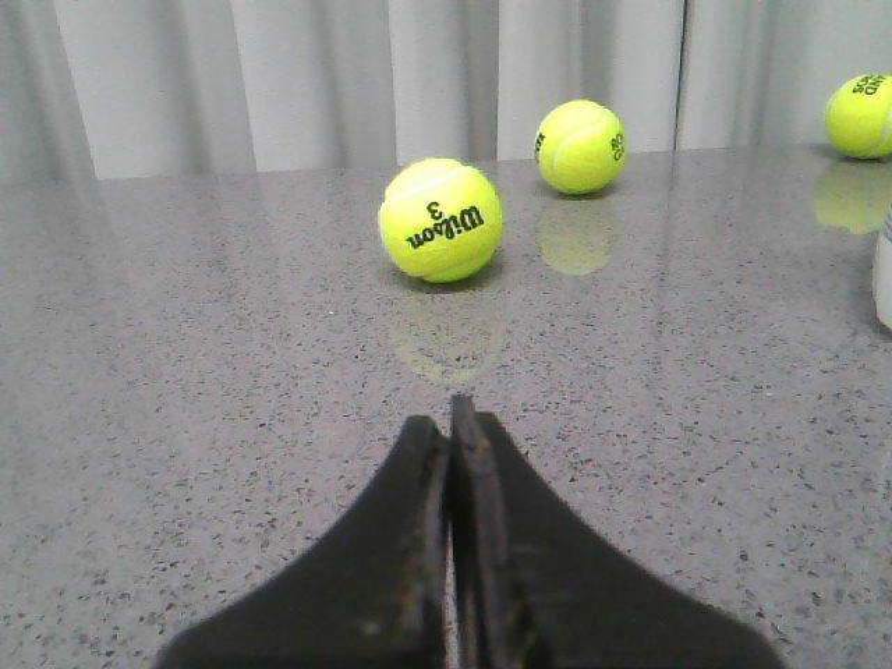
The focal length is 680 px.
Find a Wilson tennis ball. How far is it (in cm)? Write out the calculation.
Pixel: (441, 208)
Edge pixels: (441, 158), (441, 282)
Span in pixels = 282 − 158 = 124 px
True span ≈ 6.9 cm
Distance from the camera = focal length × true span ÷ span in pixels = 680 × 6.9 ÷ 124 = 37.8 cm
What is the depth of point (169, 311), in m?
0.40
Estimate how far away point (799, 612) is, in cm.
18.2
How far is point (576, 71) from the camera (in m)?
0.63
